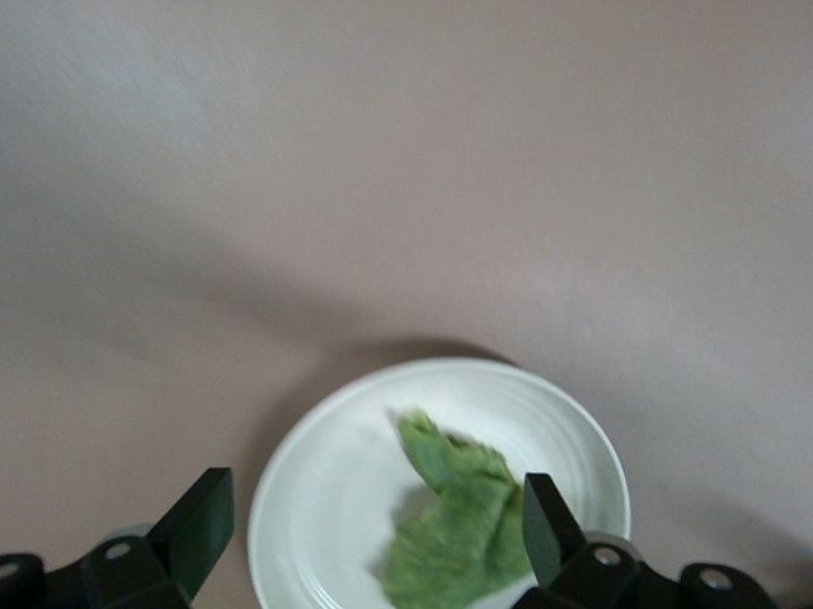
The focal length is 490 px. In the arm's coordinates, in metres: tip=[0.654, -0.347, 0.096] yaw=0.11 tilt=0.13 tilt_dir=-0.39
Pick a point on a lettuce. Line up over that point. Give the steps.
Lettuce: at (457, 532)
Where the gripper would land: (370, 410)
Error right in the image ≈ 0.044 m
Error up in the image ≈ -0.071 m
Image right, in the arm's axes = (cos(yaw), sin(yaw)) = (cos(0.11), sin(0.11)) = (0.994, 0.110)
Image up, in the arm's axes = (-sin(yaw), cos(yaw)) = (-0.110, 0.994)
Move = error right × image right + error up × image up = 0.044 × (0.994, 0.110) + (-0.071) × (-0.110, 0.994) = (0.052, -0.066) m
Goal = tip + move = (0.654, -0.347) + (0.052, -0.066) = (0.706, -0.413) m
Distance to move = √(0.052² + (-0.066)²) = 0.084 m
Lined up before moving (within 0.02 m)? 0.084 ≥ 0.02, so no
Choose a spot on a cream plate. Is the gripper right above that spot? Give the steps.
Cream plate: at (306, 484)
Where the gripper would land: (370, 410)
Error right in the image ≈ -0.033 m
Error up in the image ≈ -0.038 m
Image right, in the arm's axes = (cos(yaw), sin(yaw)) = (cos(0.11), sin(0.11)) = (0.994, 0.110)
Image up, in the arm's axes = (-sin(yaw), cos(yaw)) = (-0.110, 0.994)
Move = error right × image right + error up × image up = -0.033 × (0.994, 0.110) + (-0.038) × (-0.110, 0.994) = (-0.029, -0.041) m
Goal = tip + move = (0.654, -0.347) + (-0.029, -0.041) = (0.625, -0.388) m
Distance to move = √((-0.029)² + (-0.041)²) = 0.050 m
Lined up (within 0.02 m)? 0.050 ≥ 0.02, so no
